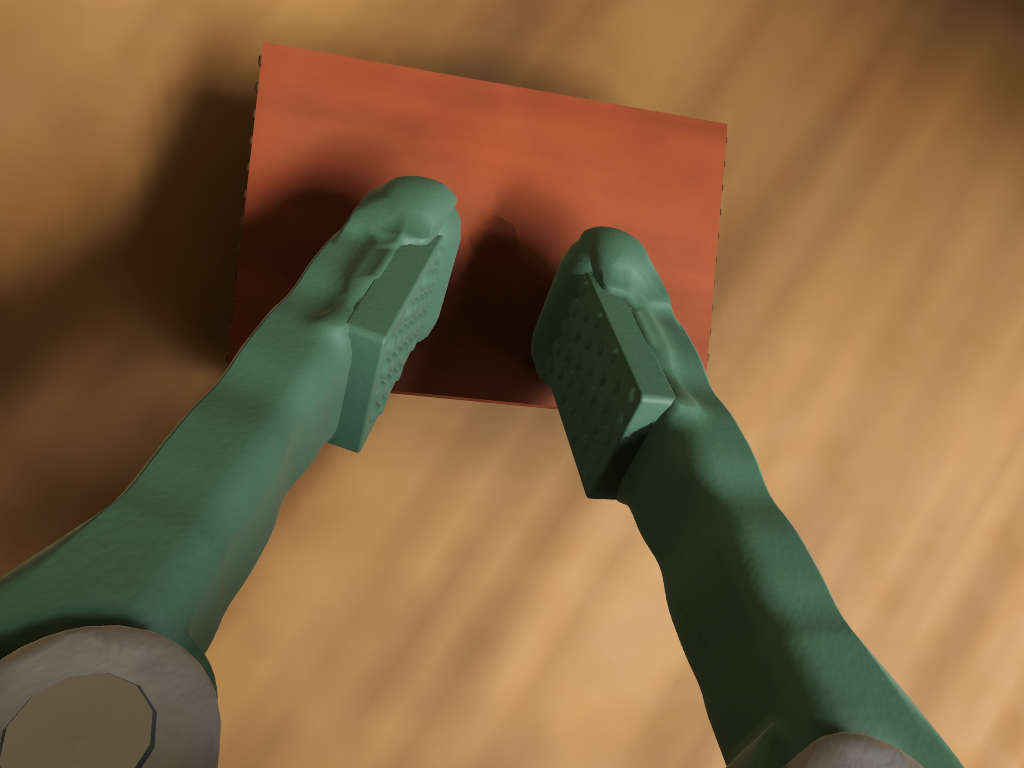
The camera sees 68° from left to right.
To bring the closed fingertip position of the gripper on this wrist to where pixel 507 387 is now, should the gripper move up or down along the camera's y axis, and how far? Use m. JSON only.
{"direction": "down", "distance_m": 0.020}

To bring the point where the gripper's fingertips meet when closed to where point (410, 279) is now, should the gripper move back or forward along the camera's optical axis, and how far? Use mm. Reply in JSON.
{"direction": "back", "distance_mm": 28}

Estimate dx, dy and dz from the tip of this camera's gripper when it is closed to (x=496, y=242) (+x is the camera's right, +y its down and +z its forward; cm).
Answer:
(-0.1, -0.8, 0.9)

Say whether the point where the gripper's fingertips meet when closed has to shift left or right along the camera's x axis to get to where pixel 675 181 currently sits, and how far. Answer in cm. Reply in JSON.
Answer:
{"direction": "right", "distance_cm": 3.5}

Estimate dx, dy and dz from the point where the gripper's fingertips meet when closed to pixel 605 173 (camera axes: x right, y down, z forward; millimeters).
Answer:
(21, -22, 13)

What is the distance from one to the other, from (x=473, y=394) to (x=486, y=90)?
5.8cm

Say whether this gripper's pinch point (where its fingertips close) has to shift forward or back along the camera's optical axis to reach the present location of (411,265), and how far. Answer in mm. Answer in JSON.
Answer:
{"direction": "back", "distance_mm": 25}

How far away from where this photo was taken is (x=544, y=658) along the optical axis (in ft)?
0.587

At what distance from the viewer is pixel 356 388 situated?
101 mm

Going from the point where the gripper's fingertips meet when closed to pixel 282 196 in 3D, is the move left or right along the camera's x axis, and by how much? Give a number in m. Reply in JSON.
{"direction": "left", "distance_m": 0.039}

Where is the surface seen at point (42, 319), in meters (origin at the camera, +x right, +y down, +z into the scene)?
(-0.099, -0.014, 0.160)

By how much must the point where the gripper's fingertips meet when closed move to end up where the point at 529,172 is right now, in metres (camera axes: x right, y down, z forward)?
(0.006, -0.021, 0.011)

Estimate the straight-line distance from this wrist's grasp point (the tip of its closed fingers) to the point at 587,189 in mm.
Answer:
28

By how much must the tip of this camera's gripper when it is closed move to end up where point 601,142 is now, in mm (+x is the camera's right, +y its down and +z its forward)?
(20, -28, 13)

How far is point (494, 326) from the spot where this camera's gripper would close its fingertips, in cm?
1.2

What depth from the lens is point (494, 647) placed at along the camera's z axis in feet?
0.580

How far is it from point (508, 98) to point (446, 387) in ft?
0.185

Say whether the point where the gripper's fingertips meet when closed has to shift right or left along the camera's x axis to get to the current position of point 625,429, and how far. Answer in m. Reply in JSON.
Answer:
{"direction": "right", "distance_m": 0.018}

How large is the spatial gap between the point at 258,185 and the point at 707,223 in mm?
86

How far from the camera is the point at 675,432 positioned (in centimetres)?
10.2
